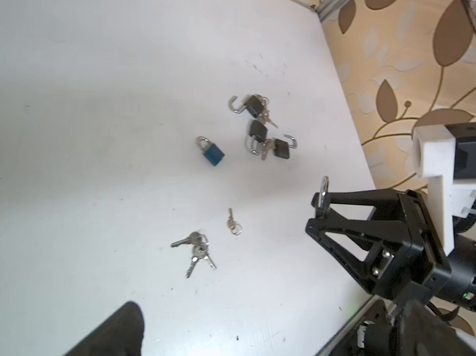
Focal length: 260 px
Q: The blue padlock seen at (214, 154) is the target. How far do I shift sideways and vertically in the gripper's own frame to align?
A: left: 8.4 centimeters, down: 6.4 centimeters
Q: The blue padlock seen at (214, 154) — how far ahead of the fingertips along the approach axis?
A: 28.9 centimeters
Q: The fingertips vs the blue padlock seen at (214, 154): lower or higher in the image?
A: lower
